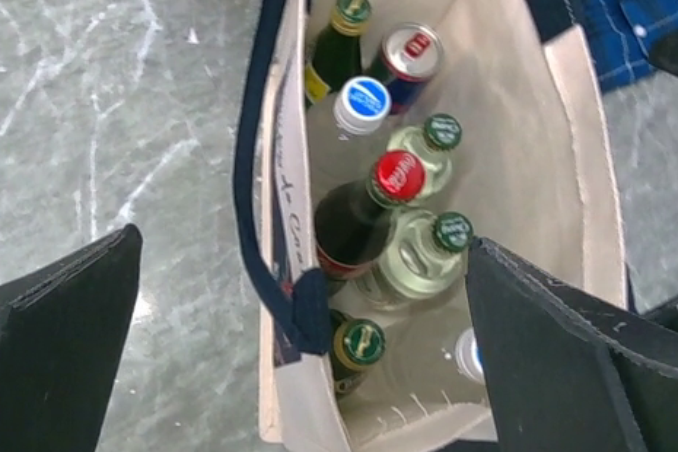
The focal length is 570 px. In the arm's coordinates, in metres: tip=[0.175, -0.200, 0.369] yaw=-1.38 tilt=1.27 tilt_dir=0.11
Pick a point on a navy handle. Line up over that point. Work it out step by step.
Navy handle: at (301, 314)
Where the gripper would land: (216, 354)
Gap right in the image ≈ 0.020 m
Gap up in the image ≈ -0.002 m
Image right, in the arm's axes = (cos(yaw), sin(yaw)) = (cos(-1.38), sin(-1.38)) = (0.190, -0.982)
Image up, in the arm's axes = (-sin(yaw), cos(yaw)) = (0.982, 0.190)
Move = gap right * image right + gap up * image up = 0.020 * (0.190, -0.982) + (-0.002) * (0.982, 0.190) = (0.002, -0.020) m
New position = tip + move = (0.175, -0.200) + (0.002, -0.020) = (0.177, -0.220) m
Length of the move = sqrt(0.002^2 + (-0.020)^2) = 0.02010 m
Lined up already (within 0.02 m)? 0.02010 >= 0.02, so no
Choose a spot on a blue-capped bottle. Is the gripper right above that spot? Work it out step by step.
Blue-capped bottle: at (349, 137)
Where the gripper would land: (216, 354)
Gap right in the image ≈ 0.061 m
Gap up in the image ≈ 0.120 m
Image right, in the arm's axes = (cos(yaw), sin(yaw)) = (cos(-1.38), sin(-1.38)) = (0.190, -0.982)
Image up, in the arm's axes = (-sin(yaw), cos(yaw)) = (0.982, 0.190)
Move = gap right * image right + gap up * image up = 0.061 * (0.190, -0.982) + 0.120 * (0.982, 0.190) = (0.129, -0.037) m
New position = tip + move = (0.175, -0.200) + (0.129, -0.037) = (0.304, -0.237) m
Length of the move = sqrt(0.129^2 + (-0.037)^2) = 0.134 m
Lined up (within 0.02 m)? 0.134 >= 0.02, so no
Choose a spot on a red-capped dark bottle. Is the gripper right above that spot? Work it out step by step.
Red-capped dark bottle: at (355, 212)
Where the gripper would land: (216, 354)
Gap right in the image ≈ 0.061 m
Gap up in the image ≈ 0.067 m
Image right, in the arm's axes = (cos(yaw), sin(yaw)) = (cos(-1.38), sin(-1.38)) = (0.190, -0.982)
Image up, in the arm's axes = (-sin(yaw), cos(yaw)) = (0.982, 0.190)
Move = gap right * image right + gap up * image up = 0.061 * (0.190, -0.982) + 0.067 * (0.982, 0.190) = (0.077, -0.047) m
New position = tip + move = (0.175, -0.200) + (0.077, -0.047) = (0.252, -0.247) m
Length of the move = sqrt(0.077^2 + (-0.047)^2) = 0.090 m
Lined up (within 0.02 m)? 0.090 >= 0.02, so no
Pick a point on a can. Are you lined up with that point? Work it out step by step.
Can: at (407, 61)
Where the gripper would land: (216, 354)
Gap right in the image ≈ 0.122 m
Gap up in the image ≈ 0.217 m
Image right, in the arm's axes = (cos(yaw), sin(yaw)) = (cos(-1.38), sin(-1.38)) = (0.190, -0.982)
Image up, in the arm's axes = (-sin(yaw), cos(yaw)) = (0.982, 0.190)
Move = gap right * image right + gap up * image up = 0.122 * (0.190, -0.982) + 0.217 * (0.982, 0.190) = (0.236, -0.079) m
New position = tip + move = (0.175, -0.200) + (0.236, -0.079) = (0.411, -0.279) m
Length of the move = sqrt(0.236^2 + (-0.079)^2) = 0.249 m
Lined up (within 0.02 m)? 0.249 >= 0.02, so no
